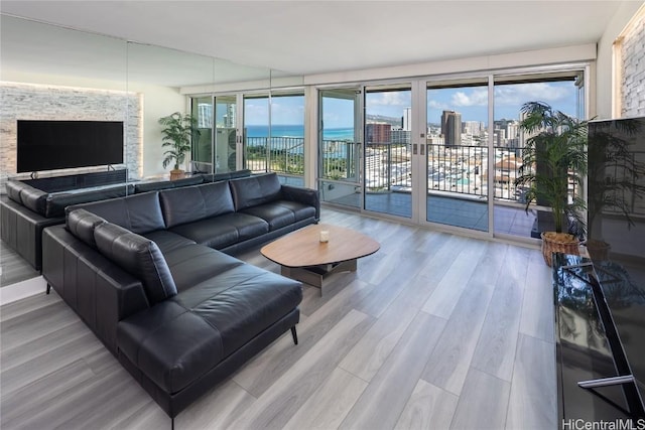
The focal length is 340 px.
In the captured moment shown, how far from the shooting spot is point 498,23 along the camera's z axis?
295 centimetres

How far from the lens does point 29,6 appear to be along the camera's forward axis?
2580mm

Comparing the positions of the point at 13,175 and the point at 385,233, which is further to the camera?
the point at 385,233

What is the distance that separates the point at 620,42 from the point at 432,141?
2.40 meters

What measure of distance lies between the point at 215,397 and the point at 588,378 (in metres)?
1.79

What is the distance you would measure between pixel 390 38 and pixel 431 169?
2266 millimetres

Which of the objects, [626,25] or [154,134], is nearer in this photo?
[626,25]

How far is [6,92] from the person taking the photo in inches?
108

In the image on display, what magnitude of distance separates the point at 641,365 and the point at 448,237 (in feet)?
10.8

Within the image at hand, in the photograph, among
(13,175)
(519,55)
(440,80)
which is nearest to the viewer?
(13,175)

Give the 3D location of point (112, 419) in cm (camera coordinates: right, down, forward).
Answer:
(-101, 98, 161)

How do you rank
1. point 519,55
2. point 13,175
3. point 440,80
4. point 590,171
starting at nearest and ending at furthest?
1. point 590,171
2. point 13,175
3. point 519,55
4. point 440,80

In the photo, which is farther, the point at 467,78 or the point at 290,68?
the point at 290,68

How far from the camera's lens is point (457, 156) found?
539 cm

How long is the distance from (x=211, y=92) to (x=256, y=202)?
173cm

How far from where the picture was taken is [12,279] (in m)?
2.86

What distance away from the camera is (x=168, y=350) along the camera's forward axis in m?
1.51

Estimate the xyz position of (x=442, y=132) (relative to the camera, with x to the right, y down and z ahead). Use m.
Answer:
(1.77, -1.22, 4.95)

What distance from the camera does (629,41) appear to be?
2502mm

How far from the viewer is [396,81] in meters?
5.00

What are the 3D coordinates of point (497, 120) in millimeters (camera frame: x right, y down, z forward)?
(2287, -1239, 4398)

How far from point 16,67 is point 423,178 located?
15.3ft

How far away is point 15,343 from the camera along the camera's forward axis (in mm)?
2193
